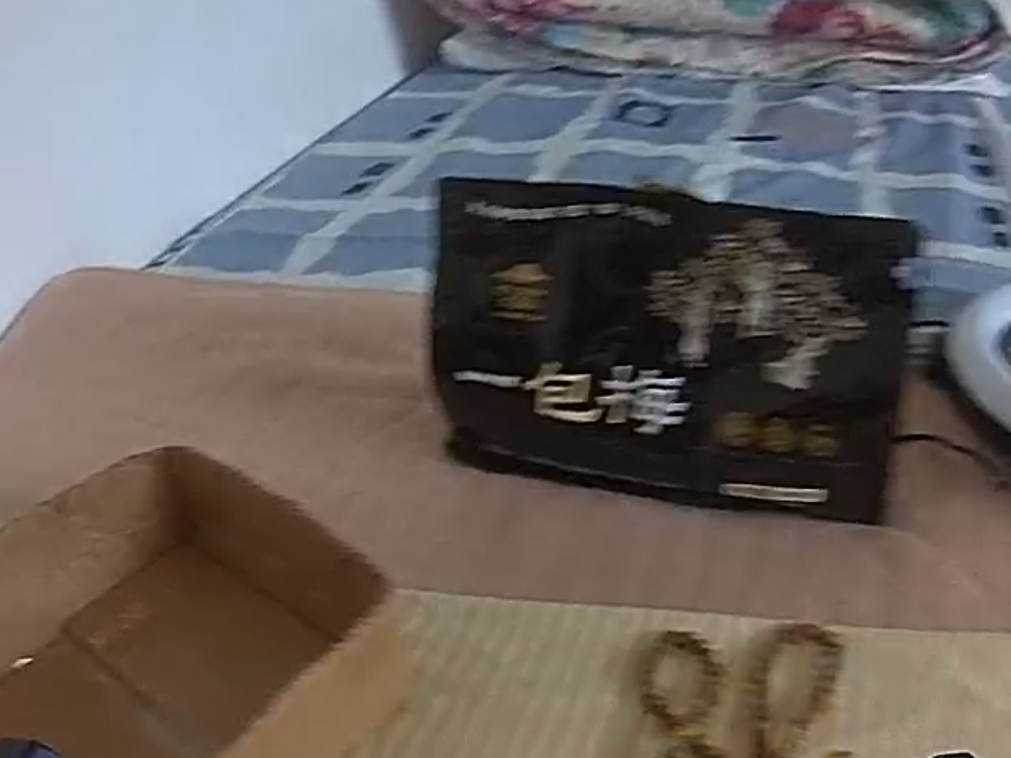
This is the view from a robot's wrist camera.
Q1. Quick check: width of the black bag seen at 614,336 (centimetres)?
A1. Something like 14.7 cm.

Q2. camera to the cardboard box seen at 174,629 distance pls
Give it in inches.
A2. About 17.1 in.

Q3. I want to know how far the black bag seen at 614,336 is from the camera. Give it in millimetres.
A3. That's 467 mm.

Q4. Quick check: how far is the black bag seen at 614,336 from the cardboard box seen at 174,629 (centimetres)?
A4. My estimate is 24.6 cm.

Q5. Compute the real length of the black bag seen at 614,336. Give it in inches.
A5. 8.9 in.

